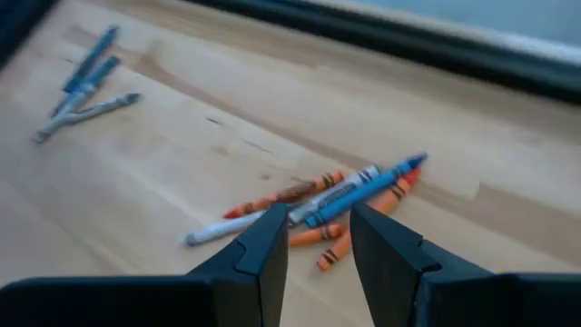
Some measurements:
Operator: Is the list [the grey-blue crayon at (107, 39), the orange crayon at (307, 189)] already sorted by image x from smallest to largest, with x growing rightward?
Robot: yes
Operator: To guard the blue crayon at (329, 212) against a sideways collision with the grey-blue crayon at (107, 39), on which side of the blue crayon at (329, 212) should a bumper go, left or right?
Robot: left
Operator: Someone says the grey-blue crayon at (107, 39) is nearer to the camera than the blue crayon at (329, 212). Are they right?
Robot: no
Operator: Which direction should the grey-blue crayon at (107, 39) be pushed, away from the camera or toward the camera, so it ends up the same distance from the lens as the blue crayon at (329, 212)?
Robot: toward the camera
